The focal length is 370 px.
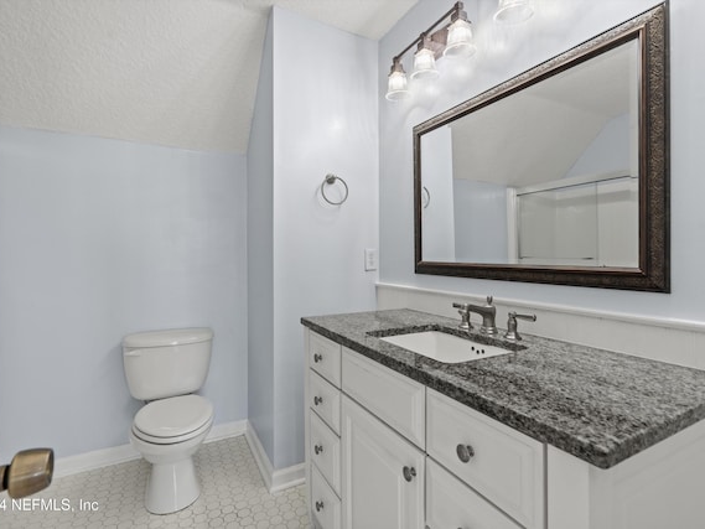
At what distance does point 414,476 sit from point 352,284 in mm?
1233

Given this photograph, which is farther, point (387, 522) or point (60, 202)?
point (60, 202)

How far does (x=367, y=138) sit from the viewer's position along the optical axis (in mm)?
2130

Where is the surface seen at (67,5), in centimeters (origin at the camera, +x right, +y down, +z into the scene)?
(-126, -115, 166)

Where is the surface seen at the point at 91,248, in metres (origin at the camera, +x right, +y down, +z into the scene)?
(-1.46, -0.09, 2.10)

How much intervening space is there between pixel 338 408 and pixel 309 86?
159 centimetres

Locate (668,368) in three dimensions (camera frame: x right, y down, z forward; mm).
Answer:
(789, 260, 913)

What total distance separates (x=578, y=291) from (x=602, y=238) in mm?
183

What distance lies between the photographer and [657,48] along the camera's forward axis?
97 centimetres

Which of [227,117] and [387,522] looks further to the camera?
[227,117]

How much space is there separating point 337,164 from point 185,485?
70.0 inches

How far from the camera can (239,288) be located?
245 centimetres

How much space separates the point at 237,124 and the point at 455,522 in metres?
2.24

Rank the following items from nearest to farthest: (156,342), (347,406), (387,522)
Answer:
(387,522)
(347,406)
(156,342)

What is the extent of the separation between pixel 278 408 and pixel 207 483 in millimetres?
546

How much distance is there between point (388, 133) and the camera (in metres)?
2.08

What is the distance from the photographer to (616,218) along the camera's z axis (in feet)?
3.53

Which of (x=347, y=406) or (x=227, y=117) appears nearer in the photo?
(x=347, y=406)

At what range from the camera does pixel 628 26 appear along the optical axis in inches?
40.4

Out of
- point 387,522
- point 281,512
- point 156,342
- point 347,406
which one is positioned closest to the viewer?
point 387,522

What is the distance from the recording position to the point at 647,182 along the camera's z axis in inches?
39.1

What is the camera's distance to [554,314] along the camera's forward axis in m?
1.23

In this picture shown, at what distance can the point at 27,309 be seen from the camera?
6.52 feet
